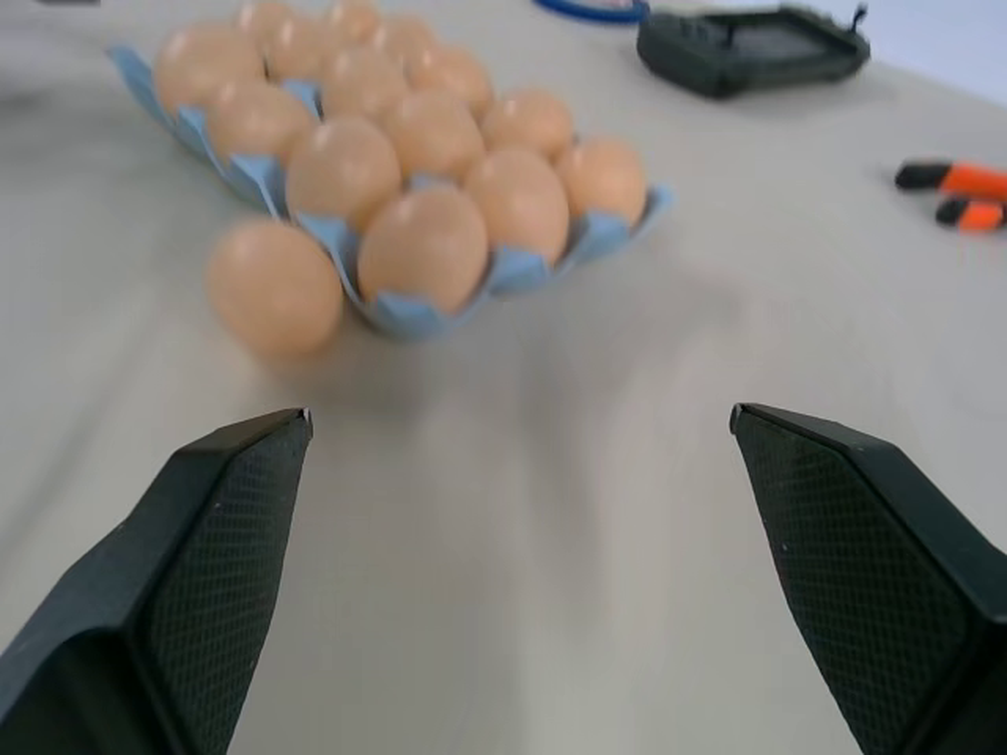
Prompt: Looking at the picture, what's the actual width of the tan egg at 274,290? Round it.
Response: Maybe 4 centimeters.

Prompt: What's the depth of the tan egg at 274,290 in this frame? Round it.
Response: I'd estimate 18 centimeters.

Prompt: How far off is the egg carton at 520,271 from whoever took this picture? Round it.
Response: 20 centimeters or so.

